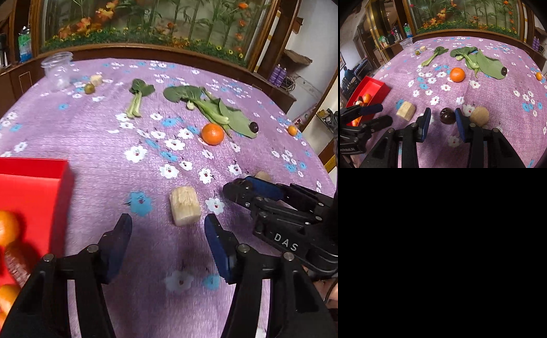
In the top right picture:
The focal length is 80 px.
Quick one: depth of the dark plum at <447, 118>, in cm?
10.8 centimeters.

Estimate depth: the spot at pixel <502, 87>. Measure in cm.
14.7 centimeters.

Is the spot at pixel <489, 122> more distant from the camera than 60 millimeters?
Yep.

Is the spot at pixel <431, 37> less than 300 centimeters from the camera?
Yep.

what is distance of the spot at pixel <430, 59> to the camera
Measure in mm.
272 millimeters.

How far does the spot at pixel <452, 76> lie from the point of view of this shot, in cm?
17.1 centimeters.

